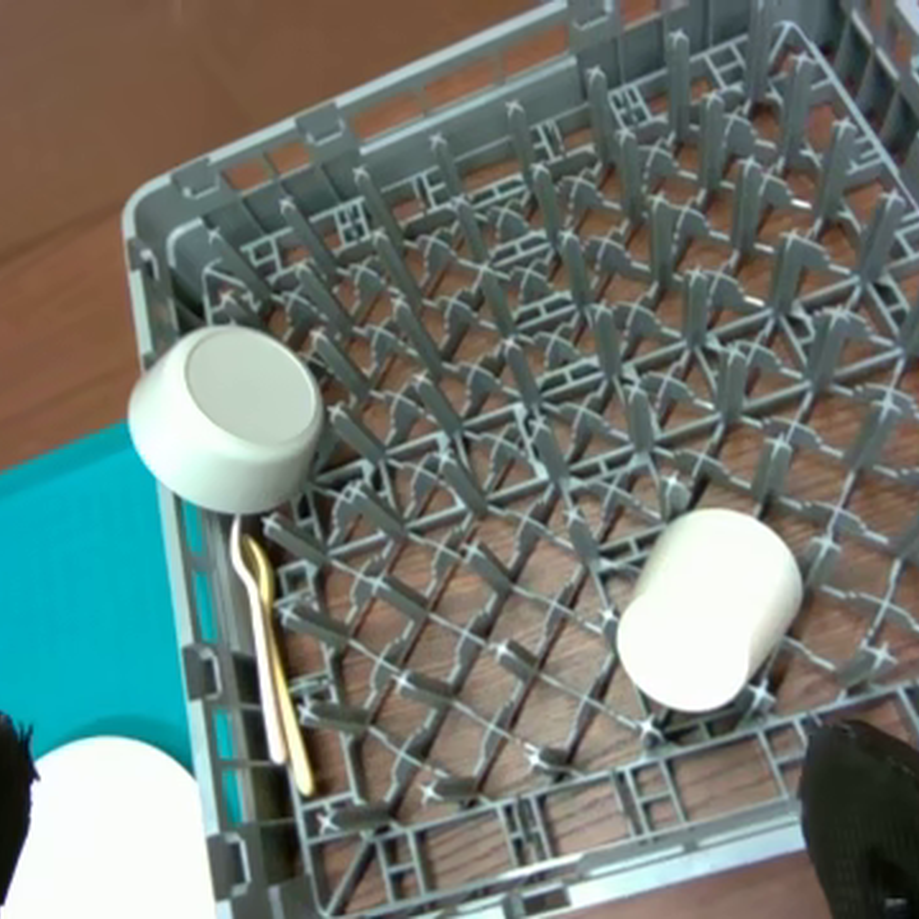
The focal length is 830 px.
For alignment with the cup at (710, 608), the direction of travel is right.
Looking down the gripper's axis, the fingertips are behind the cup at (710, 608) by 0.221 meters.
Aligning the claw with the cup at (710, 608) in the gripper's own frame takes 0.124 meters to the right and 0.133 meters down.
